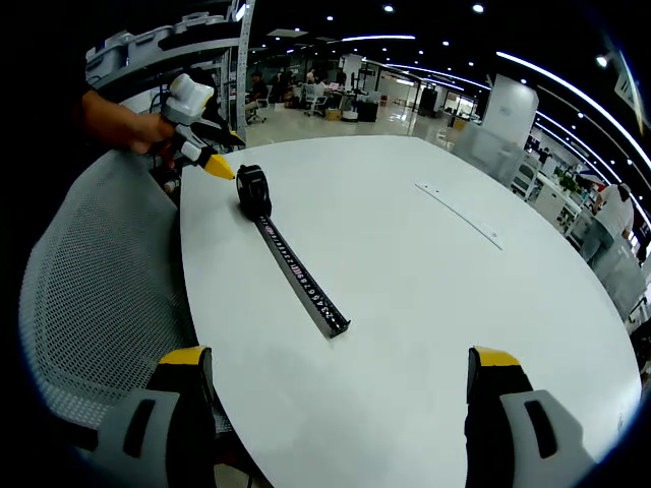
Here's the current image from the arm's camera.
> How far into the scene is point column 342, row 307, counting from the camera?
26.9 centimetres.
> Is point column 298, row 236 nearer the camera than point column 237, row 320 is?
No.
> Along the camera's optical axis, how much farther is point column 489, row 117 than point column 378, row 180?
280.5 centimetres.
